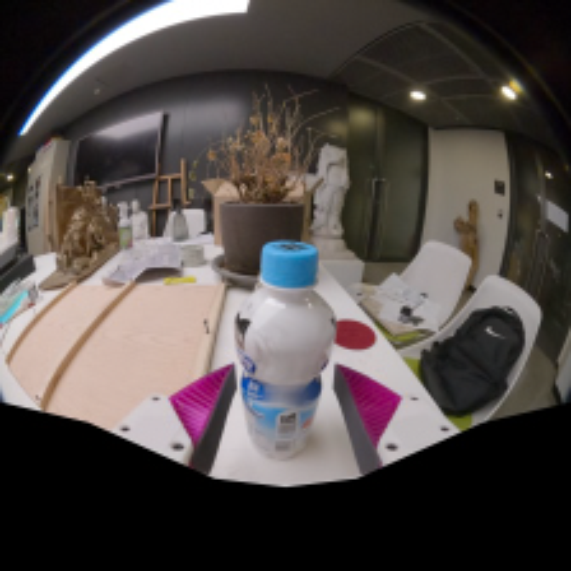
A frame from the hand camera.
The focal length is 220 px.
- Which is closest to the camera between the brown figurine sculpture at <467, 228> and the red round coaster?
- the red round coaster
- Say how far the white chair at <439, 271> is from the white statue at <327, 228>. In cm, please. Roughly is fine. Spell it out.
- one hundred forty-two centimetres
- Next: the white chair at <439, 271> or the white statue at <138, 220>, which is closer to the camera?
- the white chair
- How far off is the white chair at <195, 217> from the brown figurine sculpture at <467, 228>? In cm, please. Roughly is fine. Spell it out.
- three hundred thirty-one centimetres
